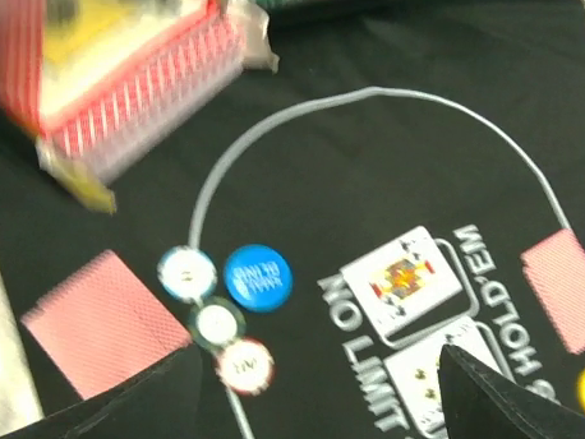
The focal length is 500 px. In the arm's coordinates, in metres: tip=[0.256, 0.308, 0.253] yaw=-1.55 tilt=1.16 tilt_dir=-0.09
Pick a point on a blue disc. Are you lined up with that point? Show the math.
Blue disc: at (258, 273)
Spot straight below the gripper: (254, 407)
Error right in the picture ~ 0.000 m
Error up in the picture ~ 0.101 m
Picture right, in the arm's axes = (cos(yaw), sin(yaw)) = (cos(-1.55), sin(-1.55)) = (0.021, -1.000)
Picture up, in the arm's axes = (-sin(yaw), cos(yaw)) = (1.000, 0.021)
Move = error right * picture right + error up * picture up = 0.000 * (0.021, -1.000) + 0.101 * (1.000, 0.021) = (0.101, 0.002) m
New position = tip + move = (0.256, 0.308) + (0.101, 0.002) = (0.357, 0.310) m
Distance to move = sqrt(0.101**2 + 0.002**2) = 0.101 m
Lined up (within 0.02 m)? 0.101 >= 0.02, so no
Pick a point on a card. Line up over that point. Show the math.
Card: at (402, 280)
Spot straight below the gripper: (254, 407)
Error right in the picture ~ 0.120 m
Error up in the picture ~ 0.105 m
Picture right, in the arm's axes = (cos(yaw), sin(yaw)) = (cos(-1.55), sin(-1.55)) = (0.021, -1.000)
Picture up, in the arm's axes = (-sin(yaw), cos(yaw)) = (1.000, 0.021)
Move = error right * picture right + error up * picture up = 0.120 * (0.021, -1.000) + 0.105 * (1.000, 0.021) = (0.108, -0.118) m
New position = tip + move = (0.256, 0.308) + (0.108, -0.118) = (0.364, 0.190) m
Distance to move = sqrt(0.108**2 + (-0.118)**2) = 0.160 m
Lined up before the move (within 0.02 m)? 0.160 >= 0.02, so no
